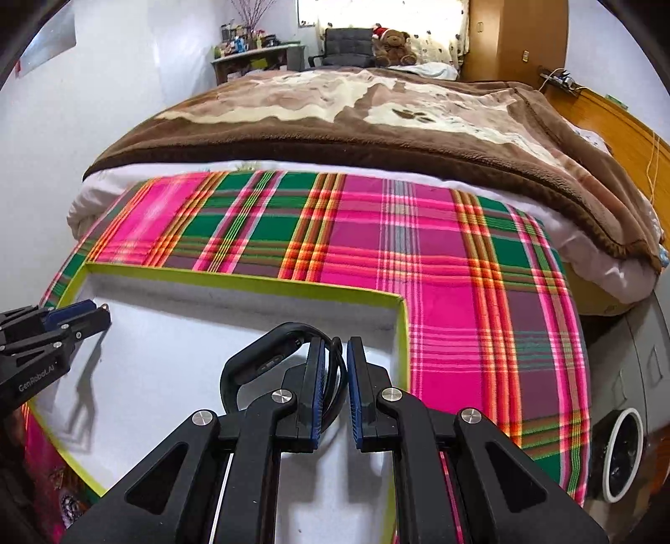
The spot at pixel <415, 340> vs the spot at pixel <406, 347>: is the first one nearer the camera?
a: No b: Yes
a: No
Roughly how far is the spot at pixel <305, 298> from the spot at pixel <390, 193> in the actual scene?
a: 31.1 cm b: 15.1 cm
b: 15.1 cm
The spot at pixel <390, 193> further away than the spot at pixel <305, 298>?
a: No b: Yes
b: Yes
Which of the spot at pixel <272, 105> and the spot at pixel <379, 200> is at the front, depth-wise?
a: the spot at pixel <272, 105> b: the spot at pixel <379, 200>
b: the spot at pixel <379, 200>
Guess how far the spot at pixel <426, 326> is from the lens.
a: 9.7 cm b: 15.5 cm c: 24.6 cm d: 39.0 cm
b: 15.5 cm
